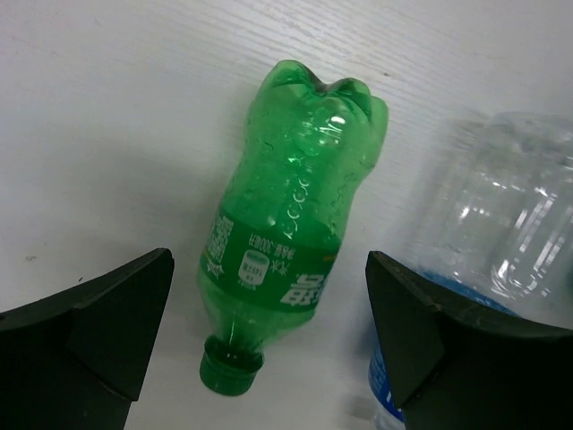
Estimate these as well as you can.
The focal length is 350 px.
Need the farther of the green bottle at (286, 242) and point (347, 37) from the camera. point (347, 37)
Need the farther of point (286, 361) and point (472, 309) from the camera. point (286, 361)
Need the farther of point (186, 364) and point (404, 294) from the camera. point (186, 364)
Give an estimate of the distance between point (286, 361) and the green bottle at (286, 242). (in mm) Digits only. 118
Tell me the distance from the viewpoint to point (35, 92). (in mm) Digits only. 169
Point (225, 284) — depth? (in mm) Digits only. 147
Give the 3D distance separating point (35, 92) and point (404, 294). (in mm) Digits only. 188
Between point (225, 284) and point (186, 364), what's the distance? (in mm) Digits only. 101
